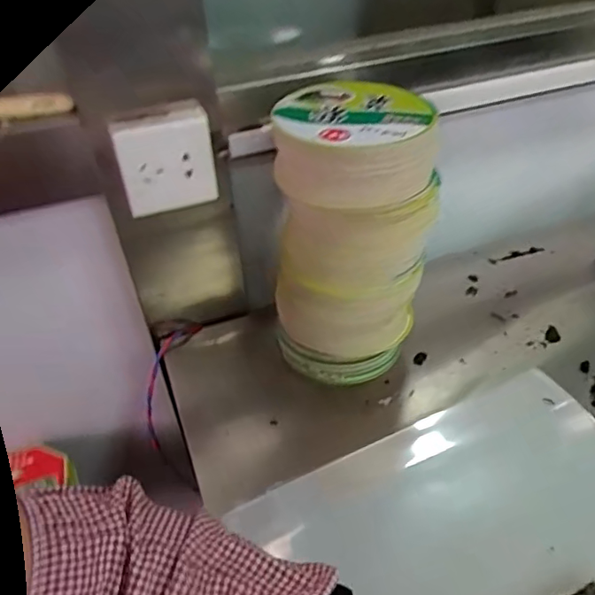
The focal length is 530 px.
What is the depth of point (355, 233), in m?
0.464
